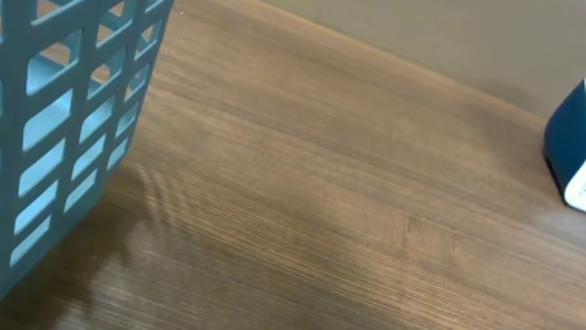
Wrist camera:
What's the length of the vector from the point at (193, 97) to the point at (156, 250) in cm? approximately 16.2 cm
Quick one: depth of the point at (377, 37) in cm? approximately 59.7 cm
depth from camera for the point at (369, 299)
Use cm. approximately 30.7 cm
